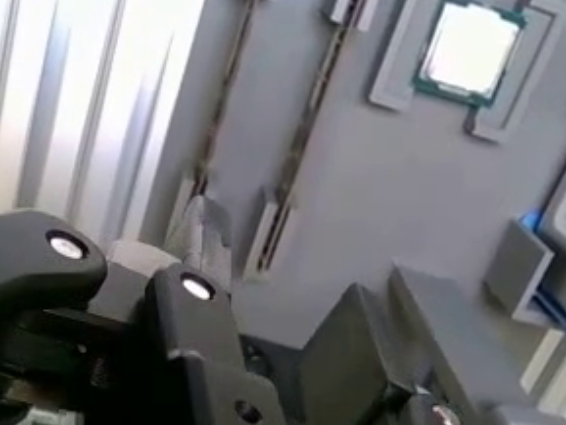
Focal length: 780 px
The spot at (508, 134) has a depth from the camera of 33.5 cm.
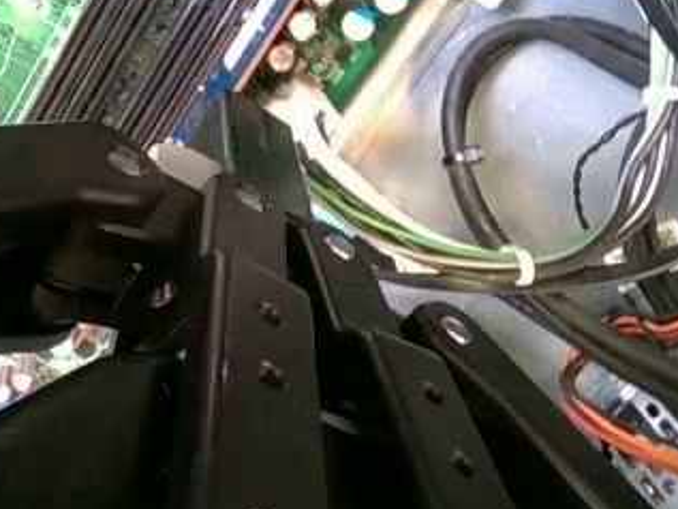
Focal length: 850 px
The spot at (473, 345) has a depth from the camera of 12.2 cm.
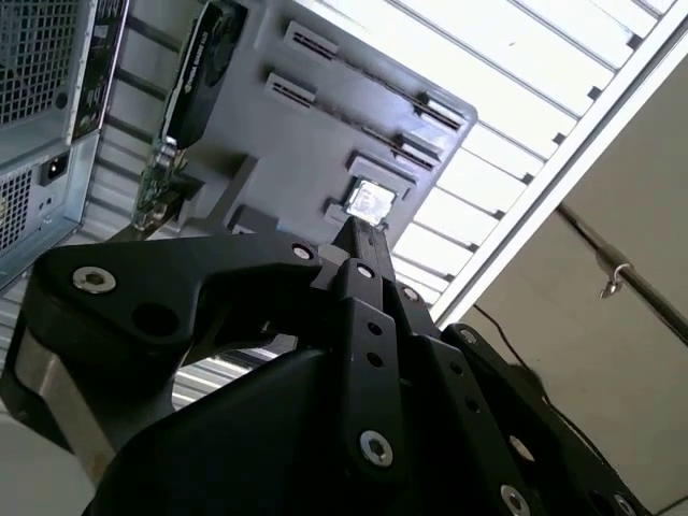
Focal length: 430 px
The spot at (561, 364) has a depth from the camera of 161.1 cm.
